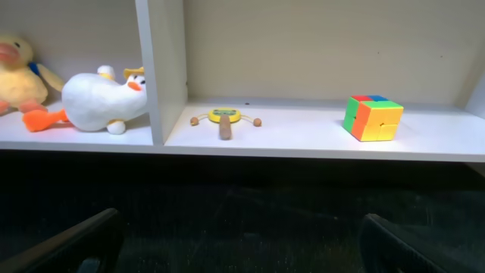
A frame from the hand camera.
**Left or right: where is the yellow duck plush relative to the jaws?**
Left.

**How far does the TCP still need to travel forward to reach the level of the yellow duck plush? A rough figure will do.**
0.29 meters.

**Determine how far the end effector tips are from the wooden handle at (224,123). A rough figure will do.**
0.26 meters.

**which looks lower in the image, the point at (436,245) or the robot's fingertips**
The point at (436,245).

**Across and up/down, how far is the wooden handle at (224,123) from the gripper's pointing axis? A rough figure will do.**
Left 0.03 meters, down 0.08 meters.

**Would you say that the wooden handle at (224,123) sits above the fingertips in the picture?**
Yes.

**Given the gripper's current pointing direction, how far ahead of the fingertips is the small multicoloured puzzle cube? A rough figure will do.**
0.23 meters.

